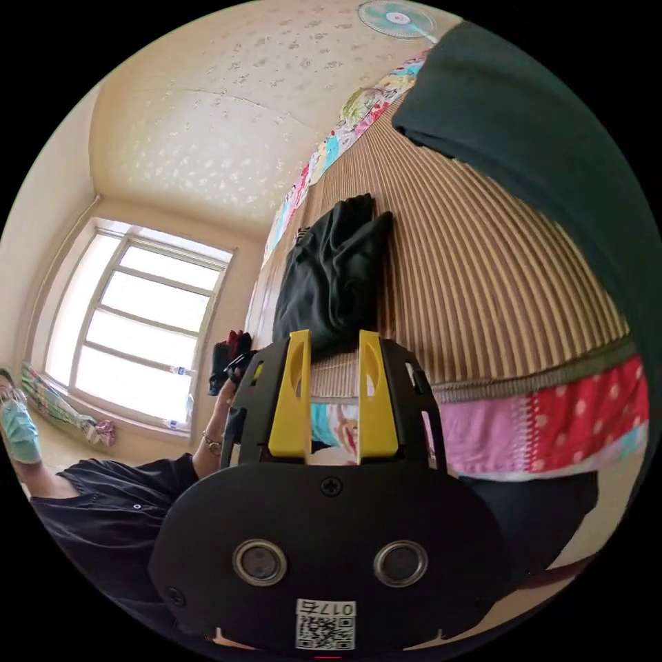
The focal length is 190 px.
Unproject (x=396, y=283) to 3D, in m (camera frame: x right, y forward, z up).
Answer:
(0.069, 0.194, 0.059)

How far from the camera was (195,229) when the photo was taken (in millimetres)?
1510

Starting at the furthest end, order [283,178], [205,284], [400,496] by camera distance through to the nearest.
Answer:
1. [205,284]
2. [283,178]
3. [400,496]

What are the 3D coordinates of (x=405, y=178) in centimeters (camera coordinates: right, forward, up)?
(10.8, 21.7, 23.8)

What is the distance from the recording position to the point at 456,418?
0.113 metres

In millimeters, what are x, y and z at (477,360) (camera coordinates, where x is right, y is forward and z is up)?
(98, 109, -14)

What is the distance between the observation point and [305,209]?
2.130 feet

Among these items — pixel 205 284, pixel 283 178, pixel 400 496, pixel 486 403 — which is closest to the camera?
pixel 400 496

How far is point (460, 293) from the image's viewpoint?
130mm

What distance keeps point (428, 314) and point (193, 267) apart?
2281 millimetres

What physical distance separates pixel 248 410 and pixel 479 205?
0.231 metres

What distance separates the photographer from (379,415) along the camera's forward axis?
7.0 centimetres

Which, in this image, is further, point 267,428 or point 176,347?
point 176,347

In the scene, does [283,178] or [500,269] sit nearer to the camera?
[500,269]

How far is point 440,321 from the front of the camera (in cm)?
14.1

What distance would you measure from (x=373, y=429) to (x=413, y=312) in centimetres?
13.0

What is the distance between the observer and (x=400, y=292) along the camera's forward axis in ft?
0.612

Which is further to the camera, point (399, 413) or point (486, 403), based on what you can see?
point (486, 403)

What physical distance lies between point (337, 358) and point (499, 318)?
18.6cm

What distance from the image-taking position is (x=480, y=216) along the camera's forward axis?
0.391 ft

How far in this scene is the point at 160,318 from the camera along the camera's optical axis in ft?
4.532

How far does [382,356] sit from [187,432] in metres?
1.864

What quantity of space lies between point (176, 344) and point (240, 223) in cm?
133.5
